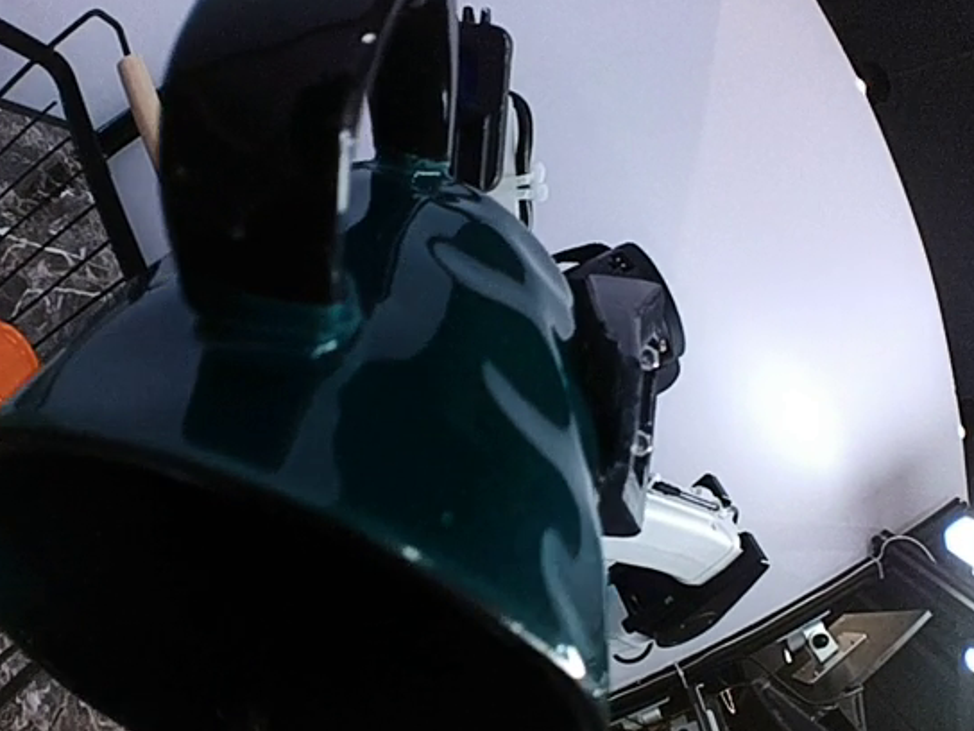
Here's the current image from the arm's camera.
Should a rope on the dark green mug at pixel x=294, y=498 be pulled rightwards to centre it in the frame?
a) yes
b) no
a)

If the photo were rotated 360 degrees, which side would the mug handle at pixel x=281, y=52 end up on, right or left?
a) right
b) left
b)

Where, left or right, would the dark green mug at pixel x=294, y=498 be in a left-right mirrored copy of the picture?
a) right
b) left
a)

